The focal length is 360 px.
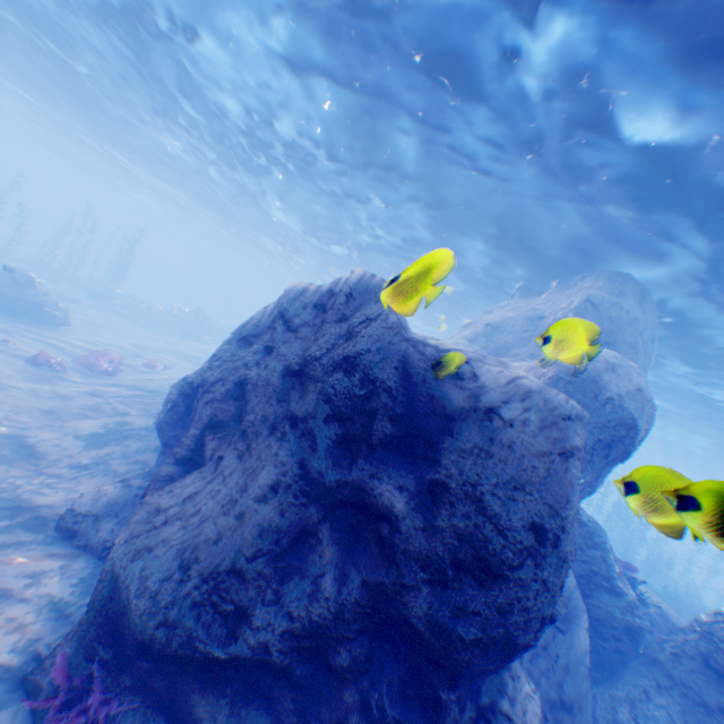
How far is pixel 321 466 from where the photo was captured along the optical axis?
15.9 ft

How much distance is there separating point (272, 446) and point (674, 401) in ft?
95.7

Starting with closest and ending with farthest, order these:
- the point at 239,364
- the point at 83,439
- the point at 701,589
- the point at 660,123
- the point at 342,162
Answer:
1. the point at 239,364
2. the point at 660,123
3. the point at 83,439
4. the point at 342,162
5. the point at 701,589

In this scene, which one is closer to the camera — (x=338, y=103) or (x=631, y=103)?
(x=631, y=103)

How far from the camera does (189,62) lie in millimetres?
13281

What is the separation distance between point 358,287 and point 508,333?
373 inches

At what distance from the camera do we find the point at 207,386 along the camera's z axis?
7.36m

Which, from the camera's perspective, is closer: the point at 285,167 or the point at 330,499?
the point at 330,499

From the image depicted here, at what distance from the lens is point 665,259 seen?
11.3m

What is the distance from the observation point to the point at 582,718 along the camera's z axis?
627 centimetres

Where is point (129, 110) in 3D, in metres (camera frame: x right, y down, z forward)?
(-13.16, -14.25, 20.50)

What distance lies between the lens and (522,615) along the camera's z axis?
402 cm

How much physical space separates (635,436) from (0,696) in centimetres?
1104

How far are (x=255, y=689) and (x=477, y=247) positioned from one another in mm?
16463

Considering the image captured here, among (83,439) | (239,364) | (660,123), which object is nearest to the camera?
(239,364)

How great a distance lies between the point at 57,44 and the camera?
1694 cm

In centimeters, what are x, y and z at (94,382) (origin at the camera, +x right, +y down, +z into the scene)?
(-1058, 83, 1432)

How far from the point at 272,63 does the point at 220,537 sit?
13.3m

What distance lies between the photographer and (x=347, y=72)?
10.1 metres

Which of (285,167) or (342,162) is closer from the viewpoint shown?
(342,162)

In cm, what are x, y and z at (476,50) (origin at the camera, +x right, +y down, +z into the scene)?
(247, -671, 779)

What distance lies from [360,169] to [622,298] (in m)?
11.0

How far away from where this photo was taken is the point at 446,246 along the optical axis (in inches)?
704
